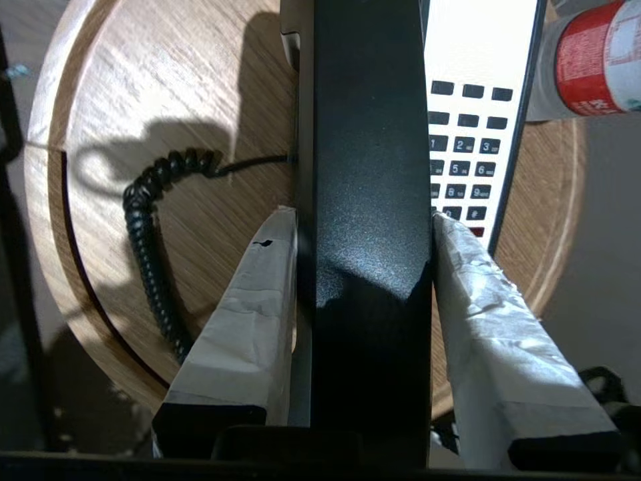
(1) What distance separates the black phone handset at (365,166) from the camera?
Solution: Measured from the camera, the black phone handset at (365,166) is 10 cm away.
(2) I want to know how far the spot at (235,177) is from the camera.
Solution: From the lens, the spot at (235,177) is about 28 cm away.
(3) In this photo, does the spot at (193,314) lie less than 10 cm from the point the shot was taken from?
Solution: No
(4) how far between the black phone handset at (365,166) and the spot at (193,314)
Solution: The black phone handset at (365,166) and the spot at (193,314) are 23 cm apart.
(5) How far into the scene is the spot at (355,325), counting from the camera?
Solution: The range from the camera to the spot at (355,325) is 9 cm.
